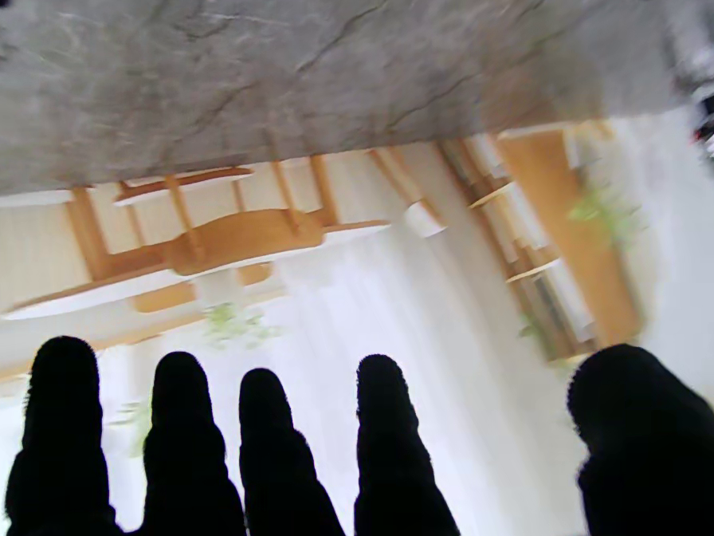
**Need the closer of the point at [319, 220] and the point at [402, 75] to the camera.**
point at [402, 75]

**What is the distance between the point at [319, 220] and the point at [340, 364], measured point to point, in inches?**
6.6

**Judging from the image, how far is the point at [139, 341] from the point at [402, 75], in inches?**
13.9

